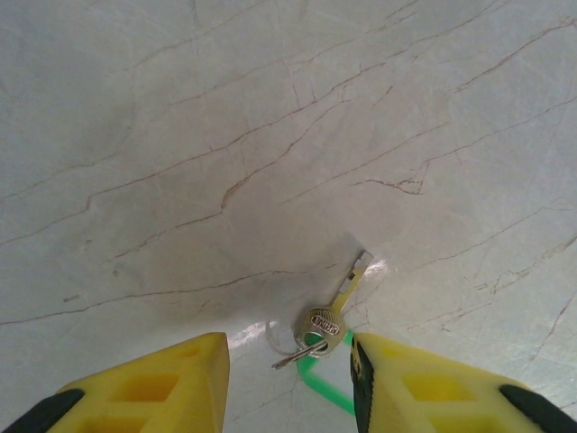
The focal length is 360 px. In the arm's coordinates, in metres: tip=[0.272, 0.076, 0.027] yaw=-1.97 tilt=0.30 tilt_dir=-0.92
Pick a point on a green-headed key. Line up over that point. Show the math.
Green-headed key: pixel (326, 322)
Spot straight below the gripper: (281, 322)
Offset right in the picture ≈ 0.013 m
Offset up in the picture ≈ 0.001 m
Picture right, in the arm's axes = (cos(yaw), sin(yaw)) = (cos(-1.97), sin(-1.97)) = (-0.389, -0.921)
Picture up, in the arm's axes = (-sin(yaw), cos(yaw)) = (0.921, -0.389)
Move = offset right × picture right + offset up × picture up = 0.013 × (-0.389, -0.921) + 0.001 × (0.921, -0.389) = (-0.004, -0.012) m
New position = tip + move = (0.272, 0.076) + (-0.004, -0.012) = (0.268, 0.064) m
Distance to move = √((-0.004)² + (-0.012)²) = 0.013 m
Lined up already (within 0.02 m)? 0.013 < 0.02, so yes
